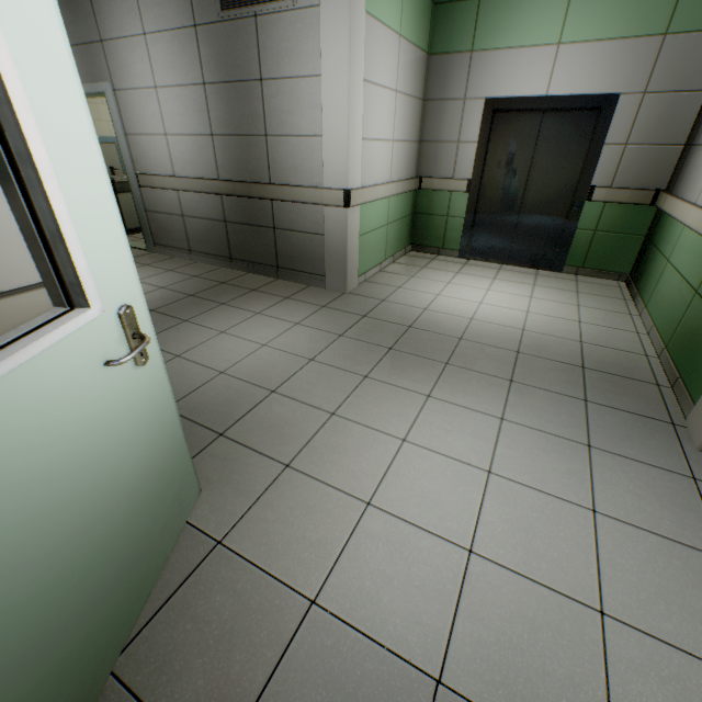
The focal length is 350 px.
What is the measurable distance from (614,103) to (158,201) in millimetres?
5985

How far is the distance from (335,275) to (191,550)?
3235 mm

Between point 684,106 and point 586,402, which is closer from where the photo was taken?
point 586,402

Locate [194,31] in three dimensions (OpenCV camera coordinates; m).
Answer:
(-1.65, -3.38, 3.71)

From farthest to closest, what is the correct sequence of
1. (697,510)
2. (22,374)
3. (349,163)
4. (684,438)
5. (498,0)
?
(498,0) → (349,163) → (684,438) → (697,510) → (22,374)

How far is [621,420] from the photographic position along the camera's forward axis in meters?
2.33

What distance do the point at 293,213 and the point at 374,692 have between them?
13.5 feet

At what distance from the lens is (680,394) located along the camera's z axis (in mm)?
2498

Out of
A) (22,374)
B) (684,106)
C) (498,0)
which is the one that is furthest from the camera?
(498,0)

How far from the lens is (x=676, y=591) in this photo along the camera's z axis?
1431 millimetres

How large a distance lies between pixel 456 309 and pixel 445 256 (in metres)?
2.23

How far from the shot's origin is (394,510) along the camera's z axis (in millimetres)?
1727

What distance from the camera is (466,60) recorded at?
4.56 meters

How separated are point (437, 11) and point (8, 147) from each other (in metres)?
5.67

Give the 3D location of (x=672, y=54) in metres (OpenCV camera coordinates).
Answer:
(3.43, -3.16, 3.74)

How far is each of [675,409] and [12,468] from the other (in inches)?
136

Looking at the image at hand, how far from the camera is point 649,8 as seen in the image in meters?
3.67

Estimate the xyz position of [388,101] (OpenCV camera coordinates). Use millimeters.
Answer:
(434, -2863, 4027)

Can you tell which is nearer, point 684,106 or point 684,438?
point 684,438

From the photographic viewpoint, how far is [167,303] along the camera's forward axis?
389 centimetres

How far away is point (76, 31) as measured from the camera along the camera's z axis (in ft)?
14.6

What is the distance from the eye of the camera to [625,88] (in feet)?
13.1

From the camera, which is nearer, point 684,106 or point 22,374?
point 22,374
